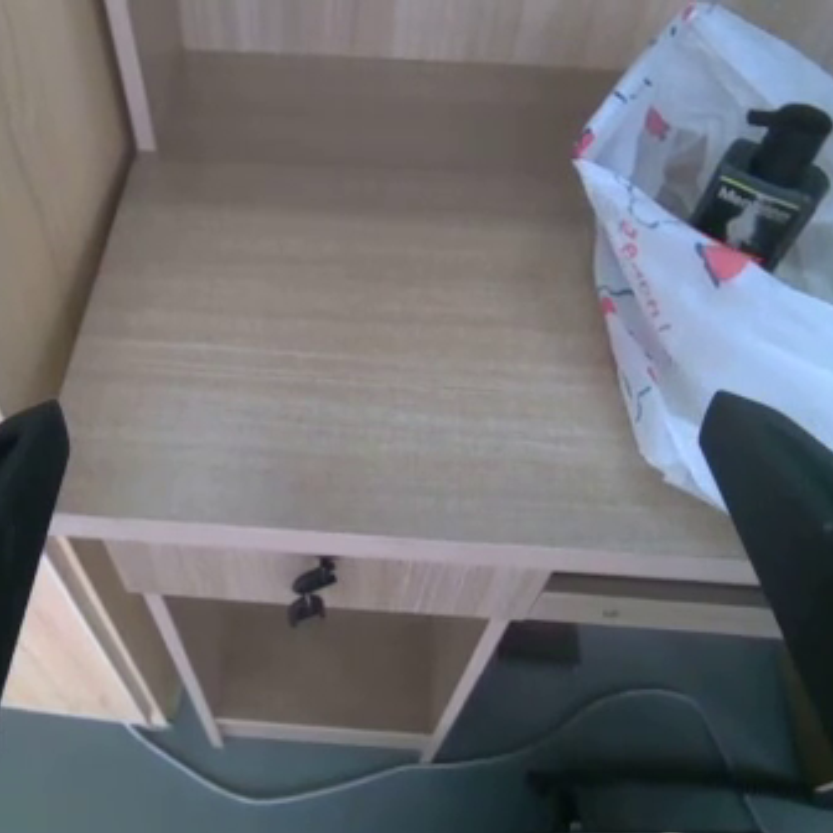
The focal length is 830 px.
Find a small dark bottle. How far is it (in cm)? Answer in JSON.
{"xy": [764, 194], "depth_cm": 48.5}
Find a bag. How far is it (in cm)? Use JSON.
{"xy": [720, 326], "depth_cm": 42.1}
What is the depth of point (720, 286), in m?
0.425
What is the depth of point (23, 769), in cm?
106.6
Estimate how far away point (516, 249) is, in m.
0.586
